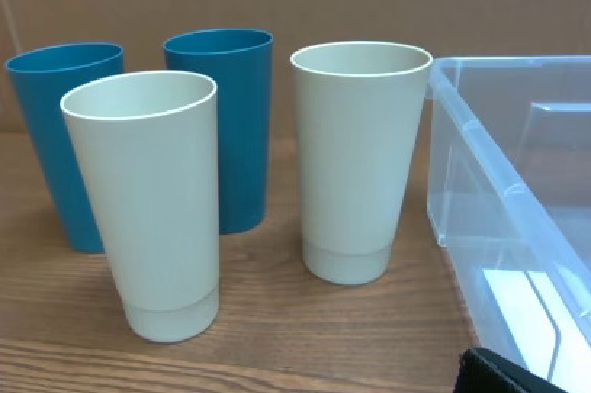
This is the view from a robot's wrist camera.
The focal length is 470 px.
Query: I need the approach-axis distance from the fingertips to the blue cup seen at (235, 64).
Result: 288 millimeters
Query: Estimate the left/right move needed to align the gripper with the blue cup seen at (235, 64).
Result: 4 millimeters to the right
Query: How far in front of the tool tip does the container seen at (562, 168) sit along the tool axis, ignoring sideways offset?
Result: 292 millimeters
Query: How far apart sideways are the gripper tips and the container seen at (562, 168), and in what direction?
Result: 279 millimeters to the right
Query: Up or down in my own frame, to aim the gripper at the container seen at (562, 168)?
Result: down
